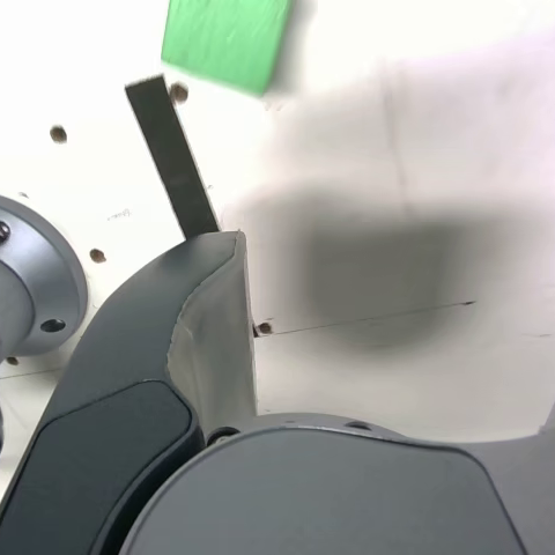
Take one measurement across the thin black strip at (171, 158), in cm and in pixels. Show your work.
Real size ~ 1.9 cm
Endpoints: (155, 165), (190, 152)
Size in pixels = sqrt((190 - 155)**2 + (165 - 152)**2) = 37 px
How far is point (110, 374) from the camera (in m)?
0.076
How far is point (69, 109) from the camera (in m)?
0.212
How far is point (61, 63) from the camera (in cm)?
20.2
